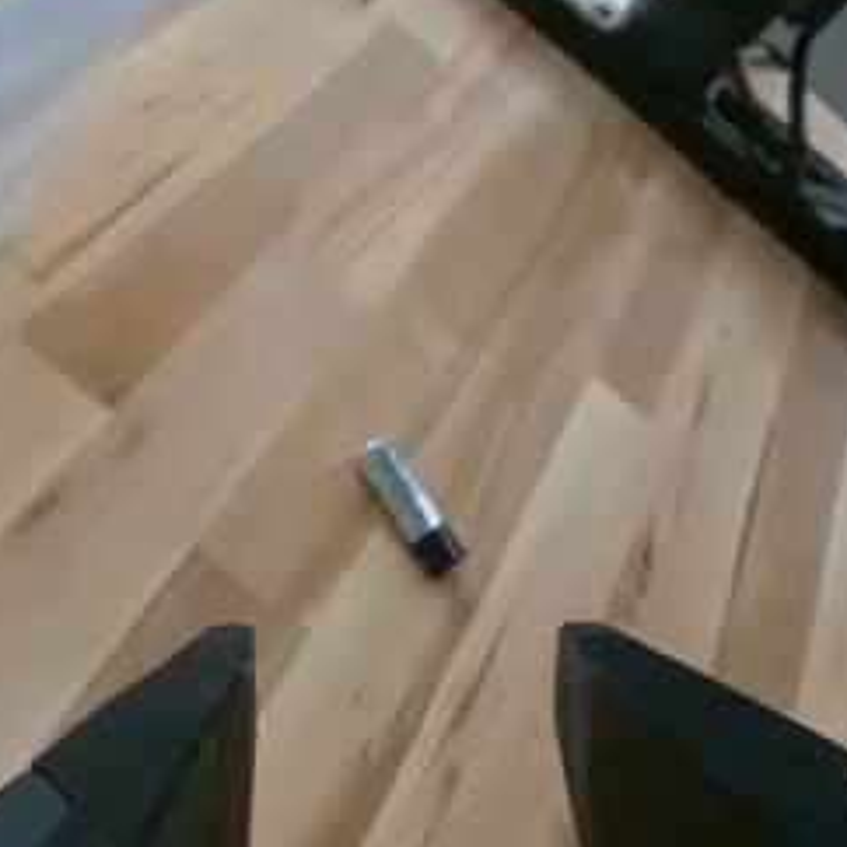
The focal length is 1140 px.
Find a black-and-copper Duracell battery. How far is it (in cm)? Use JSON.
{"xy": [407, 505], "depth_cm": 37.6}
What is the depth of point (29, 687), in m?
0.292
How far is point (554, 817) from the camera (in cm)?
35.1
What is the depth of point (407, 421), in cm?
40.4
